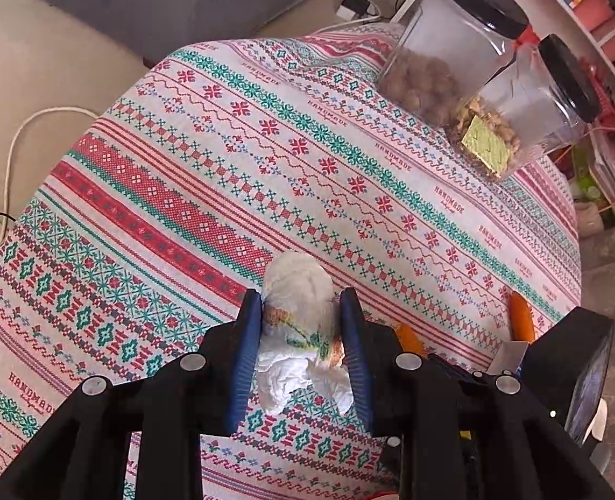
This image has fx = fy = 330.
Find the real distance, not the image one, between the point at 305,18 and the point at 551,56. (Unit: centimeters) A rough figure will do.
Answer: 65
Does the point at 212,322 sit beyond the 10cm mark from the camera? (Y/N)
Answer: Y
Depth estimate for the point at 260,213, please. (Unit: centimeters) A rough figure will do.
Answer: 23
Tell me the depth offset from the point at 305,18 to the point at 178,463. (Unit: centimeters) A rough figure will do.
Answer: -62
